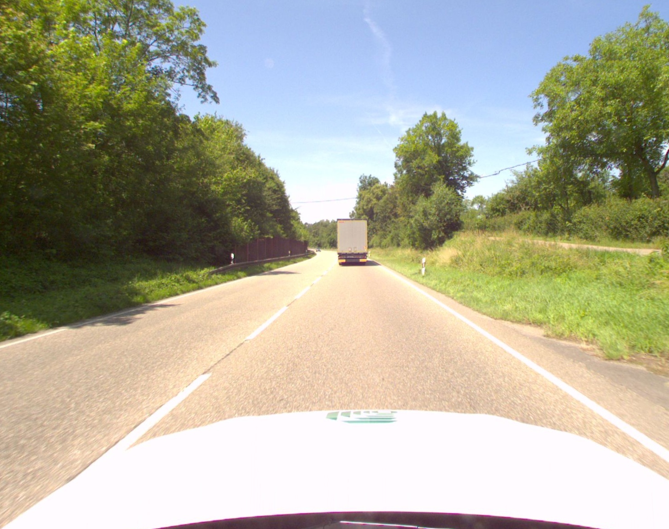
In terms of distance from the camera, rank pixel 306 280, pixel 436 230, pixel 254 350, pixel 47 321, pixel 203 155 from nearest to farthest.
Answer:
pixel 254 350
pixel 47 321
pixel 306 280
pixel 203 155
pixel 436 230

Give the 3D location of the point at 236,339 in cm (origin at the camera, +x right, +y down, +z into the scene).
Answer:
(-162, 123, 752)

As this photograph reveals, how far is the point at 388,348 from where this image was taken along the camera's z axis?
263 inches

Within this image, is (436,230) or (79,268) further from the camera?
(436,230)

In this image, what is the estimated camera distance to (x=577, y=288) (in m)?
9.15

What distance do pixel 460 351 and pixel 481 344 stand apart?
18.9 inches

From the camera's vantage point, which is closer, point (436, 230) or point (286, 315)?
point (286, 315)

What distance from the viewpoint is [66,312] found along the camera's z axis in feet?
34.4

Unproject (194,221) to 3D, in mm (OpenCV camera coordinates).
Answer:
(-9753, -3070, 31489)

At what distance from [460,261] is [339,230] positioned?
13.5 meters

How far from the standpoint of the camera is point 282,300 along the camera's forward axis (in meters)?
13.0

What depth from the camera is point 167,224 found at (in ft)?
81.5

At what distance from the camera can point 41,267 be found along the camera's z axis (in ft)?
48.6

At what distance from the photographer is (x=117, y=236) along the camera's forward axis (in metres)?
20.8

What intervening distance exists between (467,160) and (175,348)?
45667 mm

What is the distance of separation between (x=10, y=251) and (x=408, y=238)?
46.8 meters

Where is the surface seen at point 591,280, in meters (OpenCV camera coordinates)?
(6.00, 0.36, 10.04)

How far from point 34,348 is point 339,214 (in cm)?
2968

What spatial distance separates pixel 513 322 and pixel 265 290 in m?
10.1

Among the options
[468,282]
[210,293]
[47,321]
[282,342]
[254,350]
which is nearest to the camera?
[254,350]

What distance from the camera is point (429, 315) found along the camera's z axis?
9.70 meters

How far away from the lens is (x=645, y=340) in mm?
6047

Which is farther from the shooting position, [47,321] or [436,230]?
[436,230]
